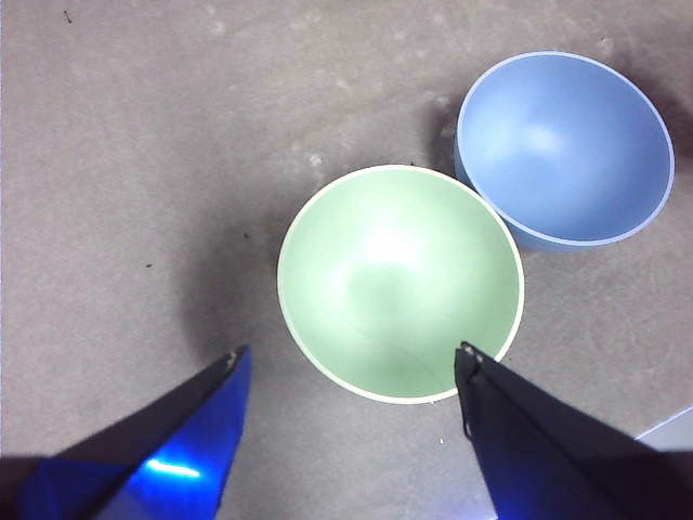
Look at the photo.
- In a straight line, how far is the green bowl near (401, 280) from the fingertips? Measure in millimetres.
- 238 mm
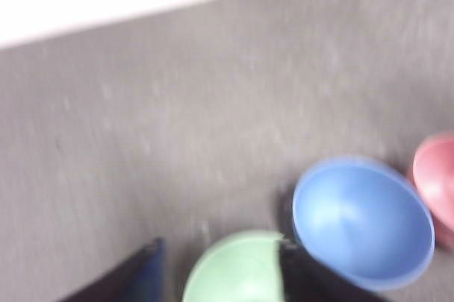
- In a straight line, how far is the blue bowl near (361, 220) from the fingertips? Measure in millimetres.
- 356 mm
